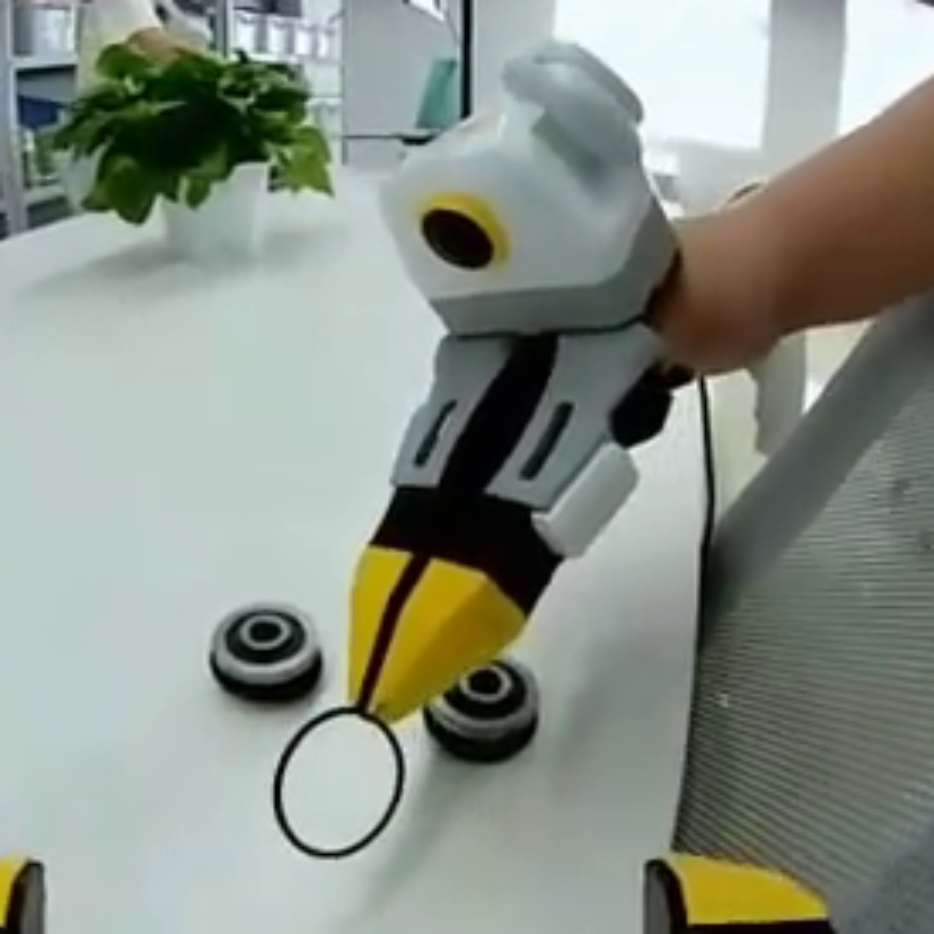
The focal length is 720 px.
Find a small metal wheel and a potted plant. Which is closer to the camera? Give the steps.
Small metal wheel: pixel (482, 719), depth ≈ 24.2 cm
Potted plant: pixel (191, 133), depth ≈ 73.6 cm
Compare the depths: 24.2 < 73.6
Answer: small metal wheel
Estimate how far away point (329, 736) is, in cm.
25.8
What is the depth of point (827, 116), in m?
3.801
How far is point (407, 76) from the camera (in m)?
4.532
